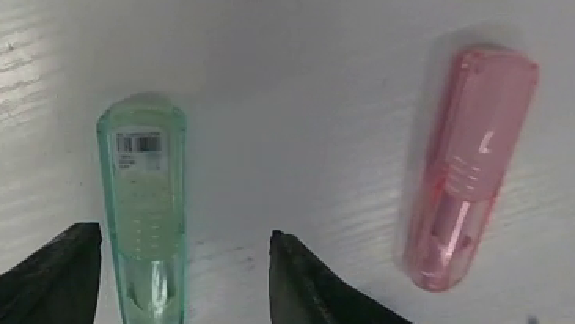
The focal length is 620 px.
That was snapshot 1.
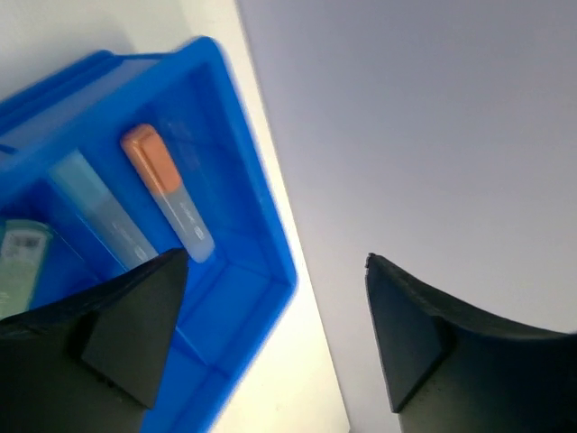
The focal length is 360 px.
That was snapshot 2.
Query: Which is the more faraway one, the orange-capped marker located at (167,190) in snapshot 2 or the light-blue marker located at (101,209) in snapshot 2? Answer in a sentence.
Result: Checking the orange-capped marker located at (167,190) in snapshot 2 against the light-blue marker located at (101,209) in snapshot 2, the farther from the camera turns out to be the orange-capped marker.
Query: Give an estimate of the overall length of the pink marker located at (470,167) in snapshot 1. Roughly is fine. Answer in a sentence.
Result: Based on the photo, the length of the pink marker located at (470,167) in snapshot 1 is estimated at 0.09 m.
